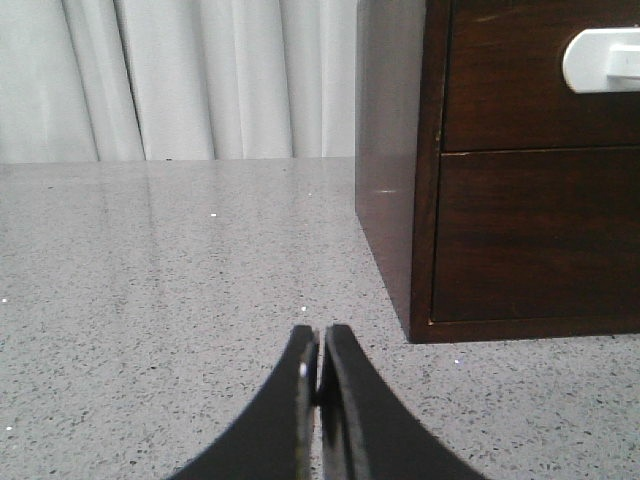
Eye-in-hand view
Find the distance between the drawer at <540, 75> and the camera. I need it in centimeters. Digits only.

24.7

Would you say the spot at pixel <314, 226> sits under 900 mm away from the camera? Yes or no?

Yes.

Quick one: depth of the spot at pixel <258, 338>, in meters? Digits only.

0.307

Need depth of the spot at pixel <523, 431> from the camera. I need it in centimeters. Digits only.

23.2

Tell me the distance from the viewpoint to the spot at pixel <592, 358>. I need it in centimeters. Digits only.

28.0

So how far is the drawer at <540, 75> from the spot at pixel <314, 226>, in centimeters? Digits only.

27.9

